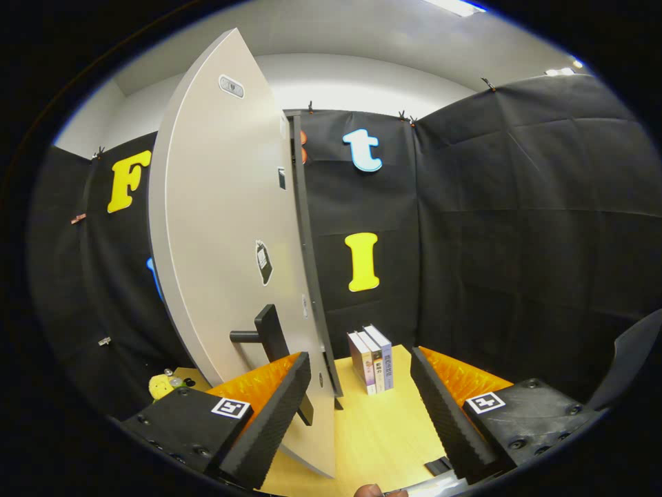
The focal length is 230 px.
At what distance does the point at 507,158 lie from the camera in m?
0.593

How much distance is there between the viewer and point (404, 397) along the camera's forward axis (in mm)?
542

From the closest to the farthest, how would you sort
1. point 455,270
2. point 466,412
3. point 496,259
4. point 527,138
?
1. point 466,412
2. point 527,138
3. point 496,259
4. point 455,270

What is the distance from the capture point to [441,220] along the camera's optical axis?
0.992m

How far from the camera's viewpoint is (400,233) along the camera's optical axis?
109.3cm

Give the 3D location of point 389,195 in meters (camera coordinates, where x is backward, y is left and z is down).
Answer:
(-1.062, -0.285, -0.302)

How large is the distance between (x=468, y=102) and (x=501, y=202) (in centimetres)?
56.6

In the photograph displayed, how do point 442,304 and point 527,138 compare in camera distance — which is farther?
point 442,304

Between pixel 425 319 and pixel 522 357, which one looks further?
pixel 425 319

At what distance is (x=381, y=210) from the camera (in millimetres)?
1057

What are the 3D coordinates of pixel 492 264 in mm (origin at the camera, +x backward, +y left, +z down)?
(-737, -643, 69)

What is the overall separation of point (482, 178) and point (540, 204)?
11.41 inches

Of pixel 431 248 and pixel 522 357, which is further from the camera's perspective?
pixel 431 248

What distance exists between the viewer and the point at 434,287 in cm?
106.4

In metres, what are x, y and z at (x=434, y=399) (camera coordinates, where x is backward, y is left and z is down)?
(-0.083, -0.051, 0.091)

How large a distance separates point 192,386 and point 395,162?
1.546m

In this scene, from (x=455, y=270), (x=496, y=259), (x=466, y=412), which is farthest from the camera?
(x=455, y=270)

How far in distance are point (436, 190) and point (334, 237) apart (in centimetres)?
57.0

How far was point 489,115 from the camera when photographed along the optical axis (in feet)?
1.939

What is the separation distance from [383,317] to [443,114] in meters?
1.257

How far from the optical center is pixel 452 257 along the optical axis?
952 millimetres

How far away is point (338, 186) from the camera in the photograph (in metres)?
0.994

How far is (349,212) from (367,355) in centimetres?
70.6
